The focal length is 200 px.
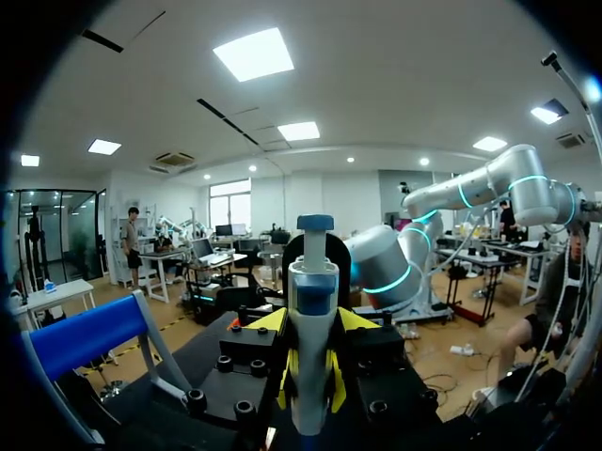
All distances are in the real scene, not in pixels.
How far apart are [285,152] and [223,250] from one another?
234.8 cm

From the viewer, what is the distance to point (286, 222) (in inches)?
213.78

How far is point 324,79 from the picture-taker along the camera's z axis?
1.646 meters

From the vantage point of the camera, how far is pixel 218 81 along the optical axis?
142.7 cm

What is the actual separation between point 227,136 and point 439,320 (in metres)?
4.027

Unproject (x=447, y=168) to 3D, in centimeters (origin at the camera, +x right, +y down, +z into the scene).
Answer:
(383.2, -186.3, 442.4)

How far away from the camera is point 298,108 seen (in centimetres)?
226.0

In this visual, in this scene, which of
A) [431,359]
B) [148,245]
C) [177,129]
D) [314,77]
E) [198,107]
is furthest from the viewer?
[148,245]

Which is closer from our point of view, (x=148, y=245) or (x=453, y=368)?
(x=453, y=368)

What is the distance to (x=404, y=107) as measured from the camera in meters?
2.076

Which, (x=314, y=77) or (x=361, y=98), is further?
(x=361, y=98)

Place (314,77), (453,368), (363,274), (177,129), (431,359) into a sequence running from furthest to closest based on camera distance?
(177,129) > (314,77) > (431,359) > (453,368) > (363,274)

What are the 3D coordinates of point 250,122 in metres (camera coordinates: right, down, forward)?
(-0.881, -1.656, 2.512)

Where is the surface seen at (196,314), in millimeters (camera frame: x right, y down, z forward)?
(-1389, 965, 2001)

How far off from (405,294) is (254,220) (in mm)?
5520

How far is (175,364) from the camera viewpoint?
26.2 cm

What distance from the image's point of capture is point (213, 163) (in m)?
3.945

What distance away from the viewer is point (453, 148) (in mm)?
3148

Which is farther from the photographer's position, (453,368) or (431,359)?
(431,359)

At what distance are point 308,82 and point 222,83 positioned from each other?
0.927 metres

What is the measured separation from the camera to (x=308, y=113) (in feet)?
7.891

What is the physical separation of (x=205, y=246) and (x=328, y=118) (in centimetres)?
246.1

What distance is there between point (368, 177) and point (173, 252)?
16.181ft
